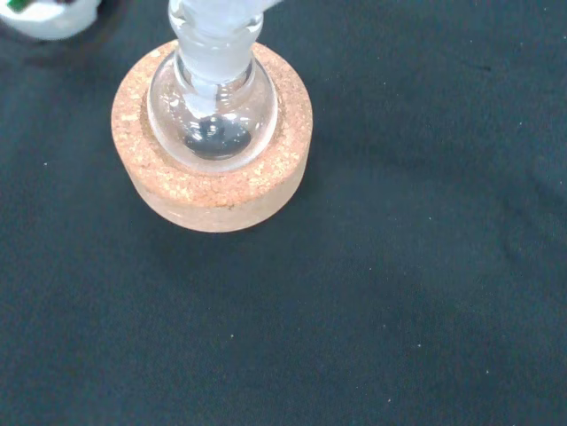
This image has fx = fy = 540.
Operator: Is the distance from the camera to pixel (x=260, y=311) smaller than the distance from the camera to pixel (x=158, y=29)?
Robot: yep
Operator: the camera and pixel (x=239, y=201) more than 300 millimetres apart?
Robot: nope
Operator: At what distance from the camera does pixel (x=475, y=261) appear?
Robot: 227 millimetres
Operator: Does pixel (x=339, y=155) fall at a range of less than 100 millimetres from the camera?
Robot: nope
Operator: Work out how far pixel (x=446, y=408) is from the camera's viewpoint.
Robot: 203 millimetres
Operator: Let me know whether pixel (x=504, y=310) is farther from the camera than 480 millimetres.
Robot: nope
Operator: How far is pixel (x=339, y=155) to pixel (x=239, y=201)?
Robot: 69 millimetres
